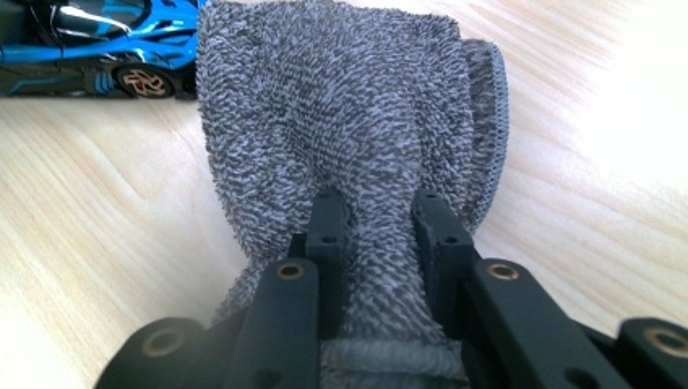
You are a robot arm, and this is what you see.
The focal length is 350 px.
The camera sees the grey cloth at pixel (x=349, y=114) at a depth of 96 millimeters.
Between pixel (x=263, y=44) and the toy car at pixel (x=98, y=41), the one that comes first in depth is pixel (x=263, y=44).
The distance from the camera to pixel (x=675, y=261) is 139 millimeters.
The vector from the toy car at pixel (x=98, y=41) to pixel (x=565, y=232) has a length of 210 millimeters.
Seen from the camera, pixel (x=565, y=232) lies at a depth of 143 millimeters.
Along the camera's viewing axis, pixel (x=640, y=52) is 183 millimeters out.
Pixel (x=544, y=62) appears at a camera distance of 179 millimeters.
